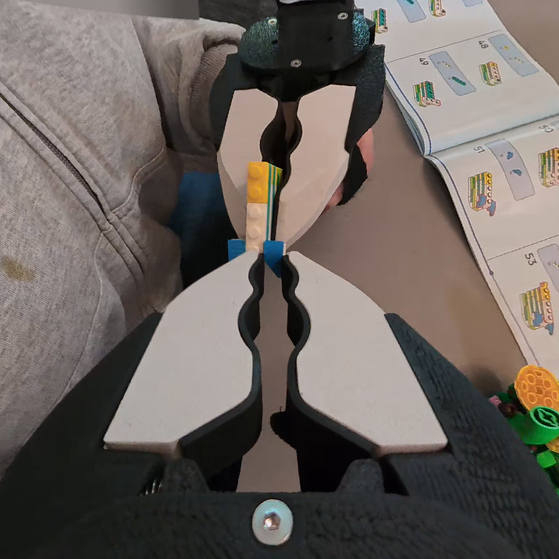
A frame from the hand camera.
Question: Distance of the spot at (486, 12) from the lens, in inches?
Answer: 13.0 in.

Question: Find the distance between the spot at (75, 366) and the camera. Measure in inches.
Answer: 8.0 in.

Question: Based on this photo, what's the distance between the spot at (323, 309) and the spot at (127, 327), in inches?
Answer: 9.0 in.

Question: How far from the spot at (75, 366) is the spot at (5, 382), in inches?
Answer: 1.5 in.

